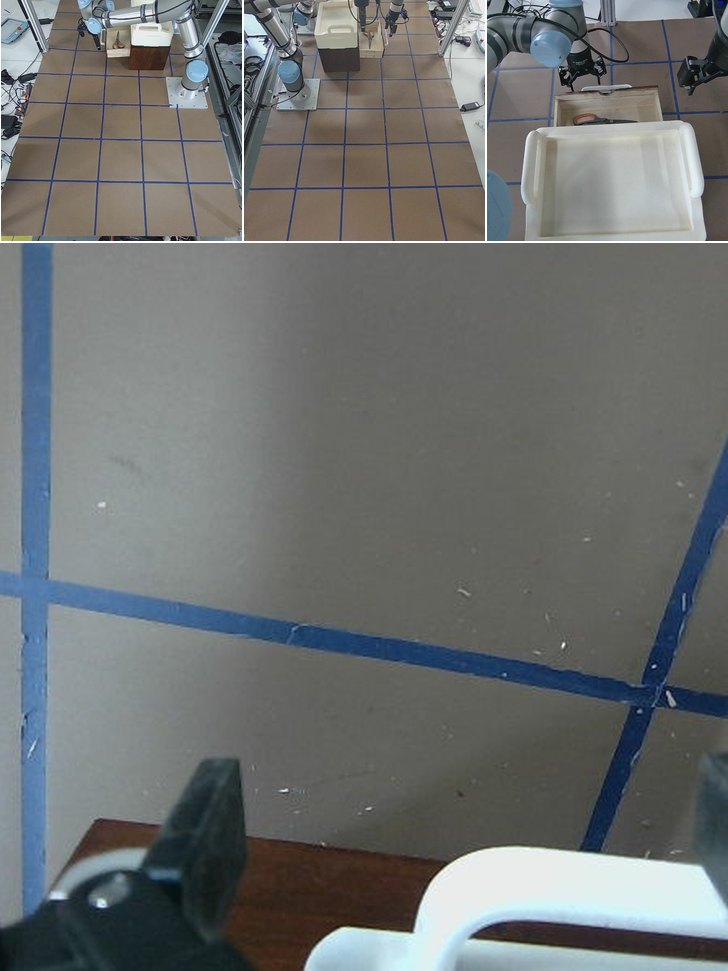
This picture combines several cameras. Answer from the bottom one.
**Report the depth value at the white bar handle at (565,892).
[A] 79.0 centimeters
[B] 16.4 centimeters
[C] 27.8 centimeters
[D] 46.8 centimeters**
B

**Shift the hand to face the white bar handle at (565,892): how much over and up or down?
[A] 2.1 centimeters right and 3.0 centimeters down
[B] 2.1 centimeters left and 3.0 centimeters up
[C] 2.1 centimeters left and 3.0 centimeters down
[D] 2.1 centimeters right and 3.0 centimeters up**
A

